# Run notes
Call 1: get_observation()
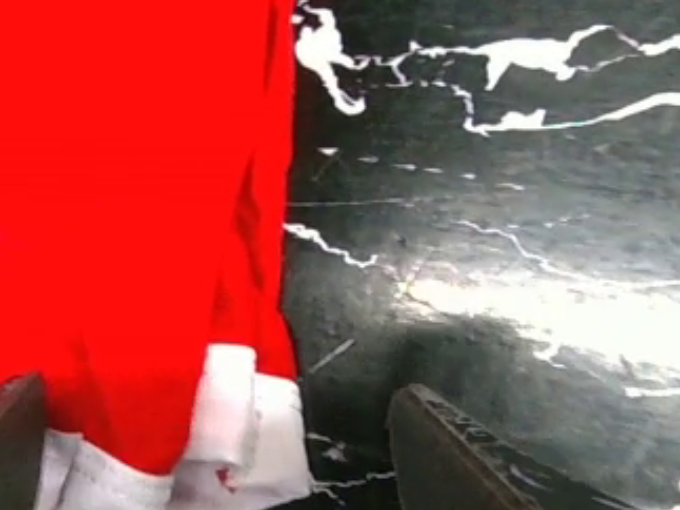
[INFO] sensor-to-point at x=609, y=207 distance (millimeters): 156
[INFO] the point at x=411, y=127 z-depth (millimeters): 162
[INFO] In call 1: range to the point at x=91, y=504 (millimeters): 132
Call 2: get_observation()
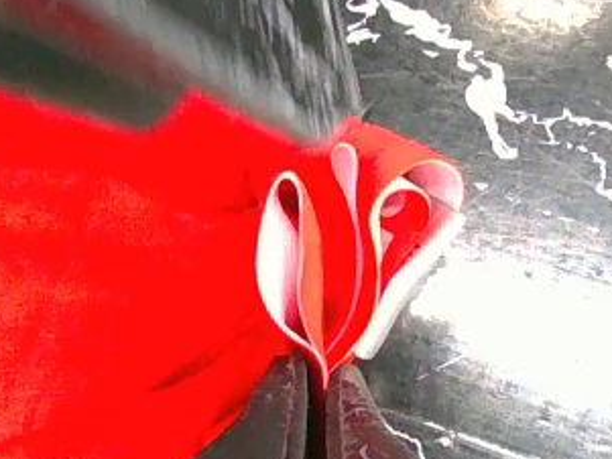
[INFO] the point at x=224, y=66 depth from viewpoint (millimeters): 98
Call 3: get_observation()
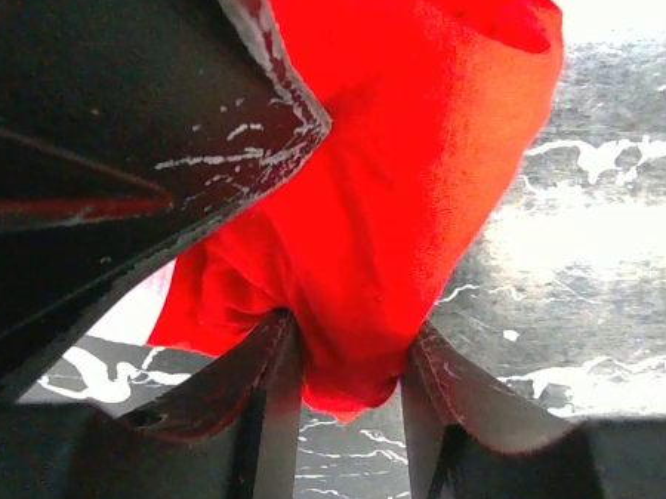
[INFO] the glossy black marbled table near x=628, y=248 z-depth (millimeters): 147
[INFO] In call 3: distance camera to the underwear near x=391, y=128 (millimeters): 96
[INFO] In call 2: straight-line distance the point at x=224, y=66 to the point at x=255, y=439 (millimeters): 47
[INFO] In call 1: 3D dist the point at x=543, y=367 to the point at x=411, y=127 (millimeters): 51
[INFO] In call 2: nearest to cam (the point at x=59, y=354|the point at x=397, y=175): point at x=397, y=175
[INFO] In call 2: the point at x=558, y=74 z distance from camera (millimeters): 184
